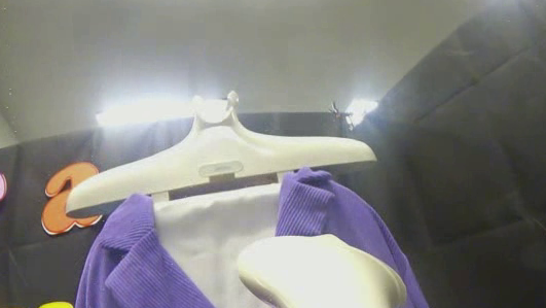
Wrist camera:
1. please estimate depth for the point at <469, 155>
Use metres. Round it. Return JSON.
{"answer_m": 0.69}
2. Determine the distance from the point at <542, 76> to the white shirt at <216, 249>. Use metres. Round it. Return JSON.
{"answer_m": 0.68}
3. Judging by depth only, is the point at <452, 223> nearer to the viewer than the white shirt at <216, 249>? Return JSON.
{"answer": false}
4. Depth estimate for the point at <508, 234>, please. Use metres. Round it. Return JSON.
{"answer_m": 0.54}
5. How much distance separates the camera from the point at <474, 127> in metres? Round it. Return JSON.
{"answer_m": 0.69}
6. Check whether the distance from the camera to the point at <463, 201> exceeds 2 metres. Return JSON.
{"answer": false}
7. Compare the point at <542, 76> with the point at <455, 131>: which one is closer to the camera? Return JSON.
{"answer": "point at <542, 76>"}
